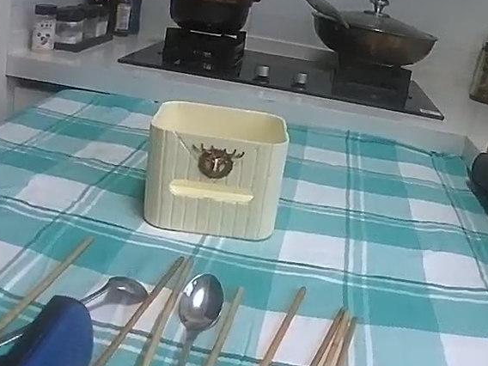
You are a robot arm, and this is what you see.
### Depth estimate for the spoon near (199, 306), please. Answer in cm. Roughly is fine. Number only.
46

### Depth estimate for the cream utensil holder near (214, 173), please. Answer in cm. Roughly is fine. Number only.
59

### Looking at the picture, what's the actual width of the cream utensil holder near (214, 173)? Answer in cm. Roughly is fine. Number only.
15

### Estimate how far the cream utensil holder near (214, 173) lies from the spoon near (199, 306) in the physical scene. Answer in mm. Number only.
172

